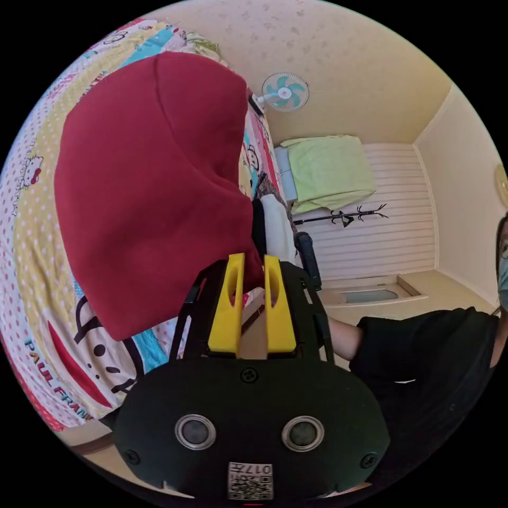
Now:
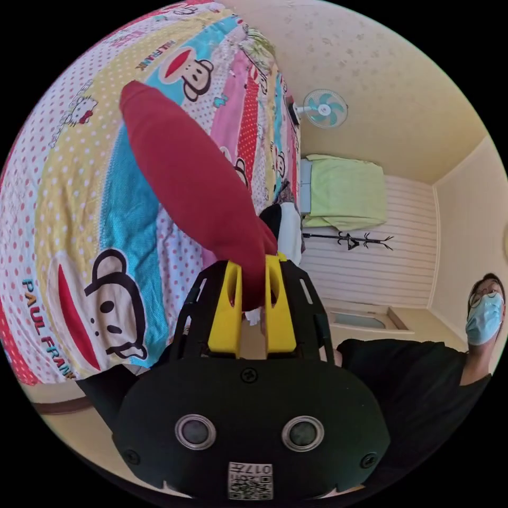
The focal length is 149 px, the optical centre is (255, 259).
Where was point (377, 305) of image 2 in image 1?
[384, 275]
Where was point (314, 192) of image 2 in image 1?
[297, 178]
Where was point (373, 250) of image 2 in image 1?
[369, 221]
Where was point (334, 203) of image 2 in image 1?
[319, 184]
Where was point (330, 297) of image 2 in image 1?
[336, 278]
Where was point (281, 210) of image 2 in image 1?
[263, 205]
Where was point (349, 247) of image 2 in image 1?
[344, 225]
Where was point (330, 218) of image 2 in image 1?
[319, 199]
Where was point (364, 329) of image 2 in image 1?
[376, 304]
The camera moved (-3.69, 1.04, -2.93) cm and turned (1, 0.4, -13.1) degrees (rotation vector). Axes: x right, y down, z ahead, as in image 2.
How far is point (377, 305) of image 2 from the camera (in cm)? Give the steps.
Same point in image 1: (384, 275)
Lens distortion: too large to triangulate
Depth by eye: about 207.6 cm
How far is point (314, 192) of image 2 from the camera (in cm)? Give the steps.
Same point in image 1: (297, 178)
Lens distortion: too large to triangulate
Depth by eye: about 184.5 cm
